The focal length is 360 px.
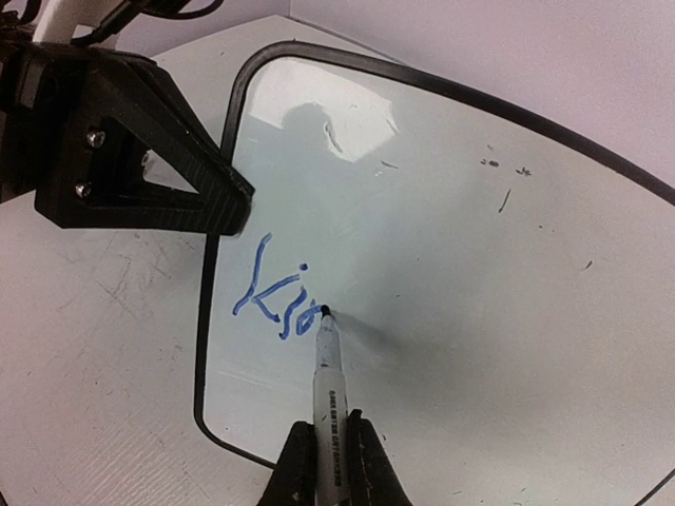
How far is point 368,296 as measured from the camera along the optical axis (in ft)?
0.423

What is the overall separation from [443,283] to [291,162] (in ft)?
0.215

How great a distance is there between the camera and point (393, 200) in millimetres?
114

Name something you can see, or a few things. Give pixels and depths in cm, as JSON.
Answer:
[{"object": "marker", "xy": [328, 368], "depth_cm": 10.4}]

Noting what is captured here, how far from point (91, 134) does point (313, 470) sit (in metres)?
0.122

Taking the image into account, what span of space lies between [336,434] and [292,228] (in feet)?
0.230

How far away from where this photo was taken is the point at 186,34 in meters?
0.539

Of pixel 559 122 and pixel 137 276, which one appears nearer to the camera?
pixel 137 276

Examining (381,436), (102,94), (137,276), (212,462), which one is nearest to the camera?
(102,94)

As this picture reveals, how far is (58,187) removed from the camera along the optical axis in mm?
108

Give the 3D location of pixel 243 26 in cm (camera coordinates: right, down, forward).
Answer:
(-16.3, -43.3, 58.1)

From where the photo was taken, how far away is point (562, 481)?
146 mm

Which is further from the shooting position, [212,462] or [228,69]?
[228,69]

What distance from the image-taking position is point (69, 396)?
20.8cm

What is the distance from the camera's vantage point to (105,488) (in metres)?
0.178

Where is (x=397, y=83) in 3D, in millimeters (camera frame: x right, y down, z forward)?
(20, -52, 99)

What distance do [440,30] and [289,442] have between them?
0.607m

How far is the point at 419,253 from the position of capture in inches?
4.69
